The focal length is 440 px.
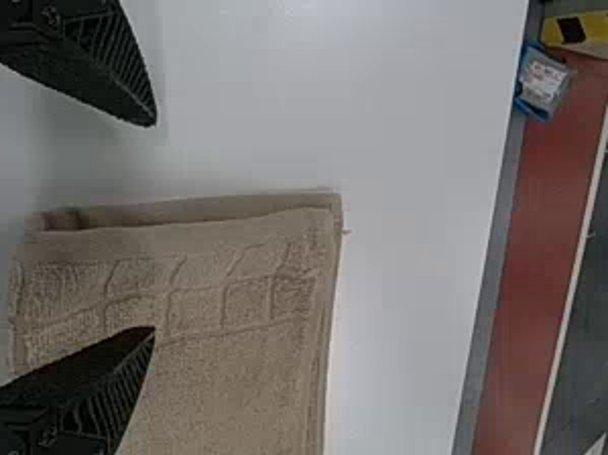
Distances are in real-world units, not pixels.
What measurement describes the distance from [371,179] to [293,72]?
0.09m

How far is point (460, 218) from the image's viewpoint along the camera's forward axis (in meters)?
0.36

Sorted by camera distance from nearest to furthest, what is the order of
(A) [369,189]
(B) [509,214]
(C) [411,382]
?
(A) [369,189]
(C) [411,382]
(B) [509,214]

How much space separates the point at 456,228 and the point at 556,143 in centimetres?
209.3

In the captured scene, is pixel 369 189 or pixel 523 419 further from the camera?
pixel 523 419

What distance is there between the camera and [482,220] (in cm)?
37.4

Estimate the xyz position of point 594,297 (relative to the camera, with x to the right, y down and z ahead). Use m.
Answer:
(2.017, 0.487, 2.937)

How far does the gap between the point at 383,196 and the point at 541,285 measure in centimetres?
245.5

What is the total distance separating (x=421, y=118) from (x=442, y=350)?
0.21 m

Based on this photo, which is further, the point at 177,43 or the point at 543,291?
the point at 543,291

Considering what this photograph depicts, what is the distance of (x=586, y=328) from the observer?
2.99 m

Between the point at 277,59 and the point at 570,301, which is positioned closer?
the point at 277,59

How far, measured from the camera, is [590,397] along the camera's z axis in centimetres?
345.4

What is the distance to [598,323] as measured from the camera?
10.301 feet

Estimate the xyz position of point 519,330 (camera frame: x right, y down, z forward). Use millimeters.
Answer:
(1174, 560, 2335)

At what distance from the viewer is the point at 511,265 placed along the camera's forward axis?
82.91 inches

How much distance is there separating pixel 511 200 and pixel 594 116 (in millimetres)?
847

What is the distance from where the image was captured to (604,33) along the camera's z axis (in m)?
1.59

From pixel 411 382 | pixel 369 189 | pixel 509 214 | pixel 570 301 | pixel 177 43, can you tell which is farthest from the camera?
pixel 570 301

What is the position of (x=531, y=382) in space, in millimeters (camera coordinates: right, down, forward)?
(1398, 955, 2622)

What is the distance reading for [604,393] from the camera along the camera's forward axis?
3.71 metres

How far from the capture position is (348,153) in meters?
0.28

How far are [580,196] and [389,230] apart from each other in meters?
2.58
